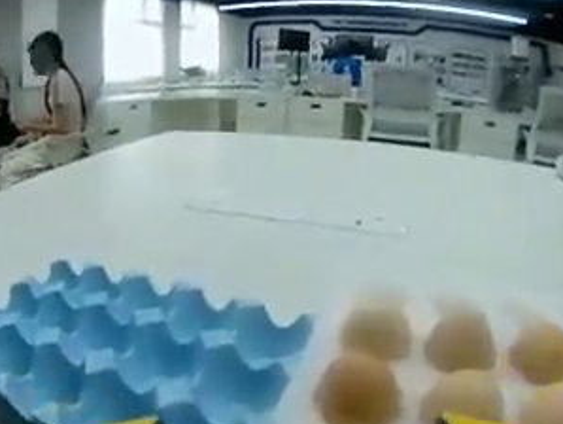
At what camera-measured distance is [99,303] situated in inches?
9.28

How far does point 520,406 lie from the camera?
5.95 inches

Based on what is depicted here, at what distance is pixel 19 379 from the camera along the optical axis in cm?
17.4

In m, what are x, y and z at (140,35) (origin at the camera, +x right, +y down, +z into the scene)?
(-2.134, -2.687, 5.314)

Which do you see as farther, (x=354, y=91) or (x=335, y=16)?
(x=335, y=16)

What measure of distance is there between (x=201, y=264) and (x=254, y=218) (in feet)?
0.421

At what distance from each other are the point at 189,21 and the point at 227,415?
6.623 meters

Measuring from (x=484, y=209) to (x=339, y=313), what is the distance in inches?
15.69

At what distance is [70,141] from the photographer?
79.76 inches

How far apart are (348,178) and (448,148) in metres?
2.143

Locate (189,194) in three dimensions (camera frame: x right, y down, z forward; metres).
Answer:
(-0.137, -0.028, 0.584)

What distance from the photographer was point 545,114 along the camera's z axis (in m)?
2.068

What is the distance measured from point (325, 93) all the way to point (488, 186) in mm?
2247

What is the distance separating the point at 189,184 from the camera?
0.633 metres

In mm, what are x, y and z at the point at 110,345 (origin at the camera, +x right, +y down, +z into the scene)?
(-109, 83, 225)

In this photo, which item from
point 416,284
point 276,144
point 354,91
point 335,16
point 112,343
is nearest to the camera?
point 112,343

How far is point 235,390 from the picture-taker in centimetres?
19.5

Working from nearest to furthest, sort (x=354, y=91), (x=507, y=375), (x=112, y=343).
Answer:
(x=507, y=375)
(x=112, y=343)
(x=354, y=91)

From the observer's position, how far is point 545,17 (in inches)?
192.55

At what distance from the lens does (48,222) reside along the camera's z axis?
48.2cm

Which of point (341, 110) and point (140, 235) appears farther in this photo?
point (341, 110)

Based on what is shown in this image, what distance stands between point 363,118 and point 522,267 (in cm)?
235.0
